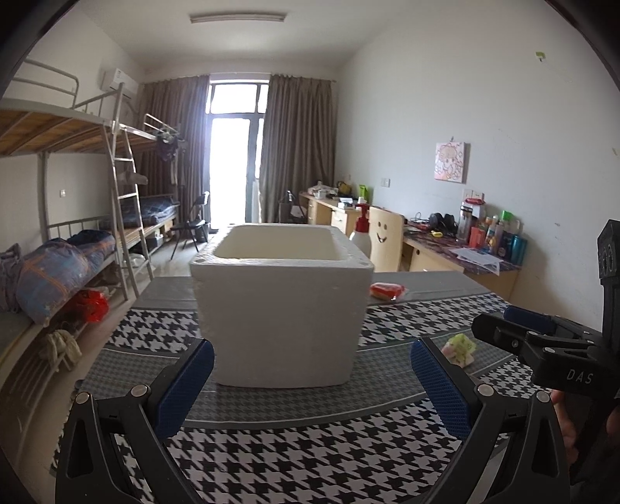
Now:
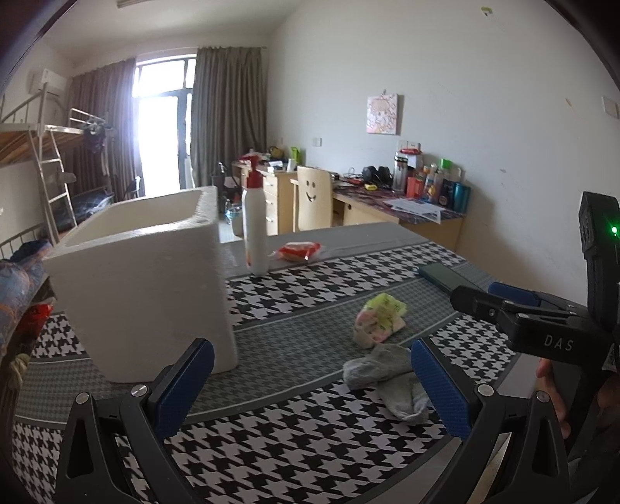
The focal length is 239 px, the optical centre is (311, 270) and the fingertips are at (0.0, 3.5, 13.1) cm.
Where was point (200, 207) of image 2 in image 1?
[346, 249]
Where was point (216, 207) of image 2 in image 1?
[359, 250]
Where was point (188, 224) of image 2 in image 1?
[353, 264]
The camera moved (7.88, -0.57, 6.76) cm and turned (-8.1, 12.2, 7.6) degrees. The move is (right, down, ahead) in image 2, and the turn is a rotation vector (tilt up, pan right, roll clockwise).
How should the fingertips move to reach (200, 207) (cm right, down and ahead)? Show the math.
Same point in image 1: (346, 249)
Lens distortion: too large to triangulate
Depth by eye ≈ 19.5 cm
Right of the camera ≈ -10.0 cm
Down from the camera ≈ -5.7 cm
Offset = (right, down, depth) − fingertips = (-10.0, -5.7, 19.5) − (0.0, 3.5, 13.1) = (-10.0, -9.2, 6.4) cm
Would the fingertips close on that exact spot? no
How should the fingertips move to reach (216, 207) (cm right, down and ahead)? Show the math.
Same point in image 1: (359, 250)
Lens distortion: too large to triangulate
Depth by eye ≈ 19.8 cm
Right of the camera ≈ -8.5 cm
Down from the camera ≈ -5.7 cm
Offset = (right, down, depth) − fingertips = (-8.5, -5.7, 19.8) − (0.0, 3.5, 13.1) = (-8.5, -9.2, 6.7) cm
Would the fingertips close on that exact spot? no
